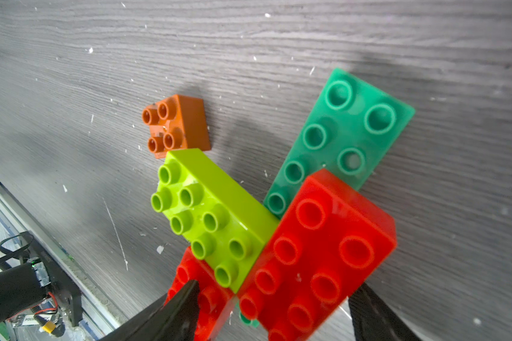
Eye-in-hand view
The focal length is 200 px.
vertical distance from gripper axis to the green brick located at [344, 138] (tool frame)? Up: 0.065 m
Determine the left-right offset of the green brick located at [344, 138] from the fingertips. Right: 0.024 m
How far in front of the end effector tip, along its axis, is the green brick located at [344, 138]? Around 0.011 m
